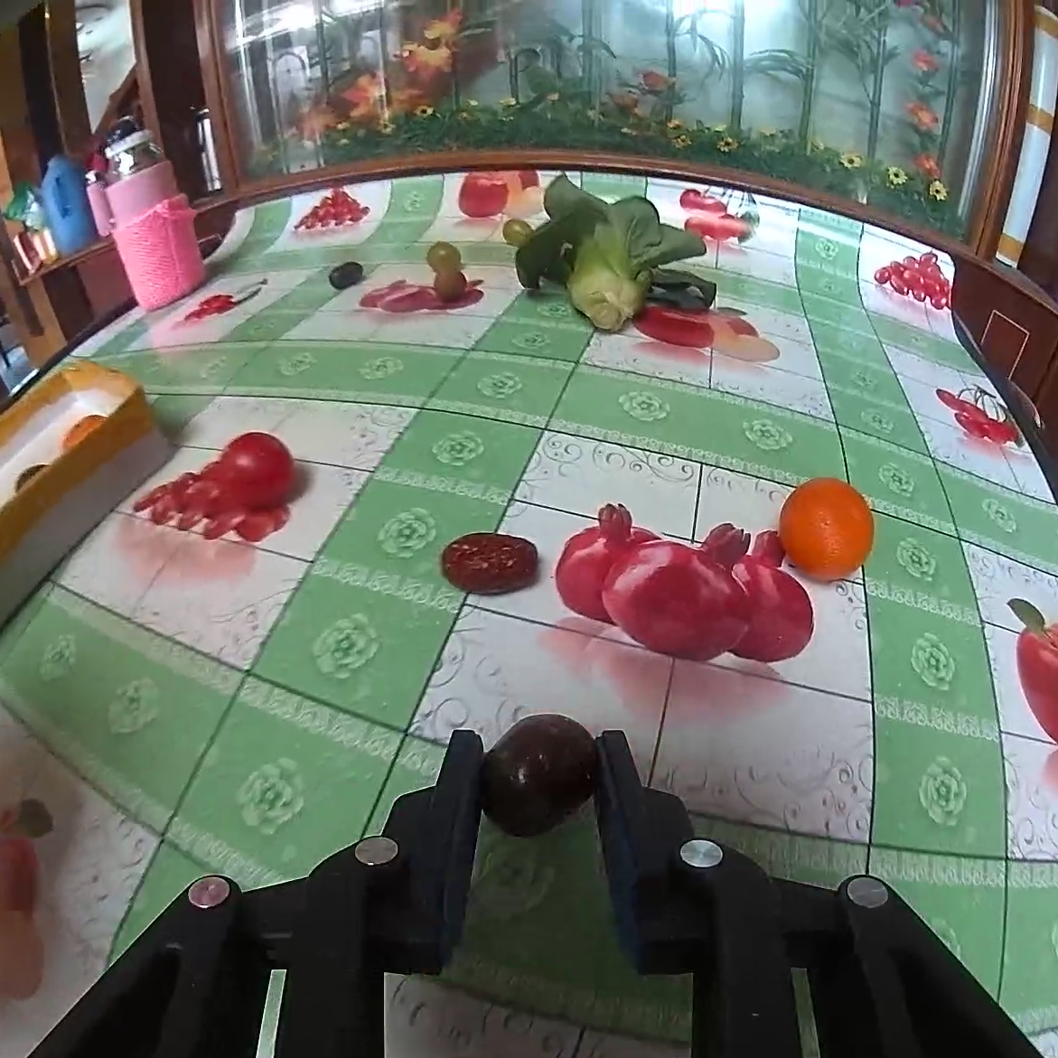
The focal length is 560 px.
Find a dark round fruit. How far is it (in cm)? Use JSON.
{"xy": [543, 768], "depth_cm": 10.9}
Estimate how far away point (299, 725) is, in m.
0.149
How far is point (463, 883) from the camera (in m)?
0.081
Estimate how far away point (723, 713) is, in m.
0.150
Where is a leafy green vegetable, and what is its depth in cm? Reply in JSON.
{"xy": [603, 250], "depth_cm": 27.2}
